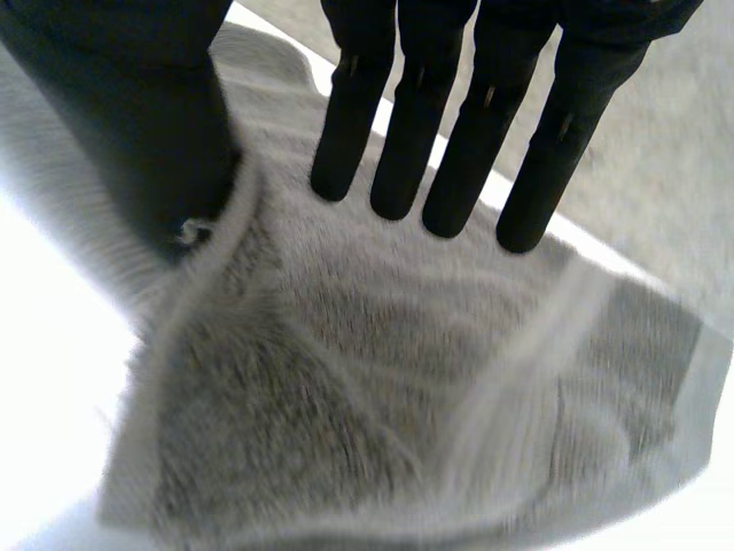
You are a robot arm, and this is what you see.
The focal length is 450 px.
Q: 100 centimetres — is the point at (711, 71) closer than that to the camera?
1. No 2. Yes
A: 2. Yes
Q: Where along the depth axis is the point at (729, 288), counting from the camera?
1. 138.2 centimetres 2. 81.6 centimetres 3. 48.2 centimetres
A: 3. 48.2 centimetres
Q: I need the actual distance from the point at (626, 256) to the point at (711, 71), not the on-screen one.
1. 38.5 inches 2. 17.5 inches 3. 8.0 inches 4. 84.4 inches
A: 3. 8.0 inches
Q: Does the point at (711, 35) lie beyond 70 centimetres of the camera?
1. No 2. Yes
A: 1. No
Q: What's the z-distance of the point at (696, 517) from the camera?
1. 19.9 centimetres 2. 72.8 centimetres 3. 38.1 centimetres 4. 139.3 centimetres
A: 1. 19.9 centimetres
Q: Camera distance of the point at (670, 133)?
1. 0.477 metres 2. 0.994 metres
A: 1. 0.477 metres
